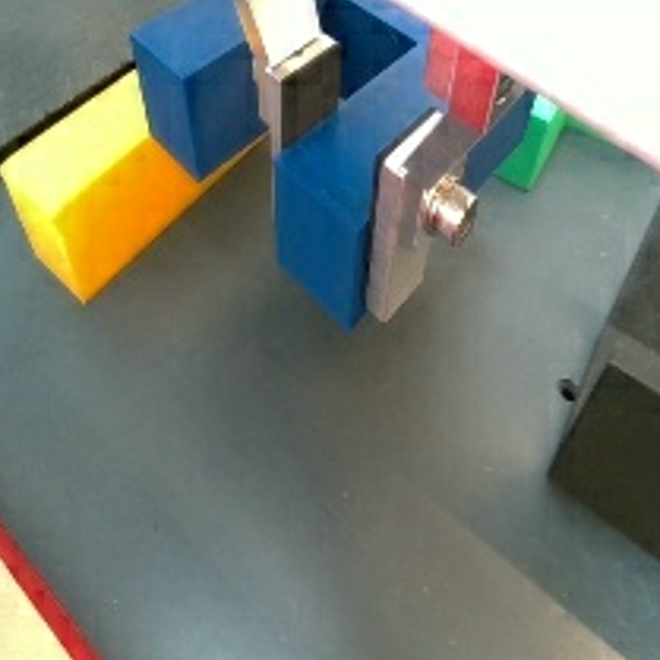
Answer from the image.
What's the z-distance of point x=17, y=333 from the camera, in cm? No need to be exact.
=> Its depth is about 20 cm.
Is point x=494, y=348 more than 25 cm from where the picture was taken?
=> no
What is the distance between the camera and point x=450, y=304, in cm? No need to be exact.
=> I'd estimate 21 cm.
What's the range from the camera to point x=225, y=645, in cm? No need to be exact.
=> The camera is 14 cm from point x=225, y=645.
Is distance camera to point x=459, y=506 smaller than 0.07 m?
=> no
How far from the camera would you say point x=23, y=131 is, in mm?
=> It's roughly 251 mm from the lens.
